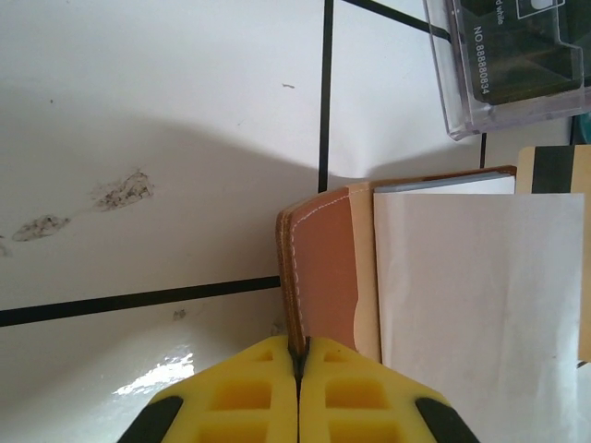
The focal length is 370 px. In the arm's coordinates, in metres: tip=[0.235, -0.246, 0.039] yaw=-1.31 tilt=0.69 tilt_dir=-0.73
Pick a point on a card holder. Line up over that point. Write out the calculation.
Card holder: pixel (319, 263)
Going straight down, the gripper lands at: (244, 320)
Gap right in the image ≈ 0.021 m
Gap up in the image ≈ 0.018 m
Image right, in the arm's axes = (cos(yaw), sin(yaw)) = (cos(-1.31), sin(-1.31)) = (0.258, -0.966)
Image up, in the arm's axes = (-sin(yaw), cos(yaw)) = (0.966, 0.258)
Move = gap right · image right + gap up · image up = 0.021 · (0.258, -0.966) + 0.018 · (0.966, 0.258) = (0.023, -0.016) m
Target = tip + move = (0.235, -0.246) + (0.023, -0.016) = (0.258, -0.262) m
Length of the move = √(0.023² + (-0.016)²) = 0.028 m
Lined up already (within 0.02 m)? 0.028 ≥ 0.02, so no
